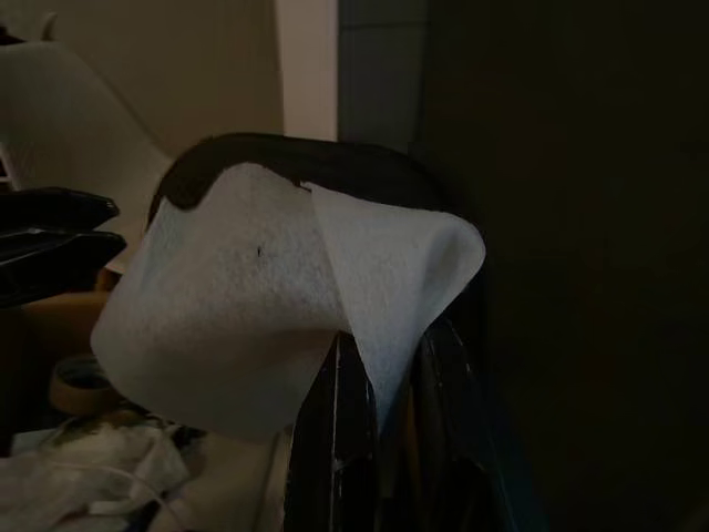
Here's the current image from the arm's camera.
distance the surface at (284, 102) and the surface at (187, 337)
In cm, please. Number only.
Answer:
59.3
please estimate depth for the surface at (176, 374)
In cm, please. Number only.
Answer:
11.4
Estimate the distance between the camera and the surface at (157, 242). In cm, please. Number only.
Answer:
12.0
